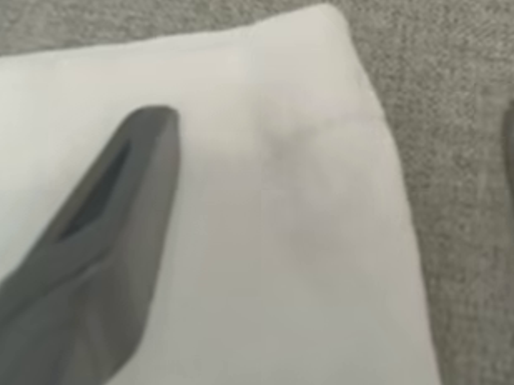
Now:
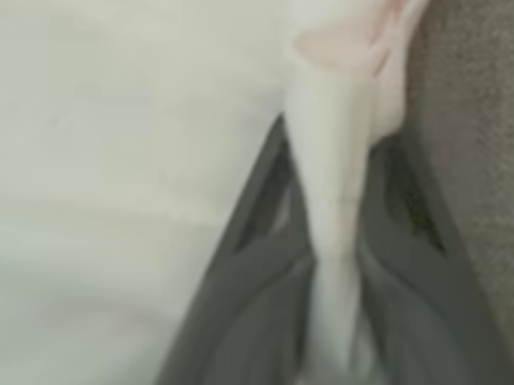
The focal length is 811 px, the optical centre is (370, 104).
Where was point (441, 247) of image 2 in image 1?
on the gripper
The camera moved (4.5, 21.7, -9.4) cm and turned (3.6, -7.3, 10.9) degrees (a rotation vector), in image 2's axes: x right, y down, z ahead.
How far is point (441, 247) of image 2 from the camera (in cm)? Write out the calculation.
Match in image 1: it moves with the camera, so can't triangulate
Depth by eye ≈ 8.0 cm
